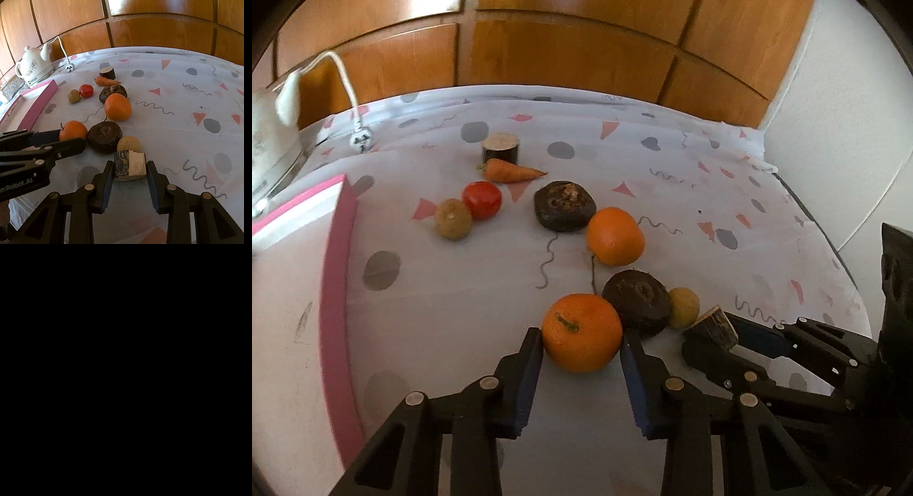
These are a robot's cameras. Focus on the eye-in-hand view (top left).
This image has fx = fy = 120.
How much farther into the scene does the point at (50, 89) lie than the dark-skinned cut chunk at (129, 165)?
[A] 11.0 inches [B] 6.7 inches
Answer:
B
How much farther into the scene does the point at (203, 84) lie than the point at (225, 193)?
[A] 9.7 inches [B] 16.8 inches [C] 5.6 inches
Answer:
C
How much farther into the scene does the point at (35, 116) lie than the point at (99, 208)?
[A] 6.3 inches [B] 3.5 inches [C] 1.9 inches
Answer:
A
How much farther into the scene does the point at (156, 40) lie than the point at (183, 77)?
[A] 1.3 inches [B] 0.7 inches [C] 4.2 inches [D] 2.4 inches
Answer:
C
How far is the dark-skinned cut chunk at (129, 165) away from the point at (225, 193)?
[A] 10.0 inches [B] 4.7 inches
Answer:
B
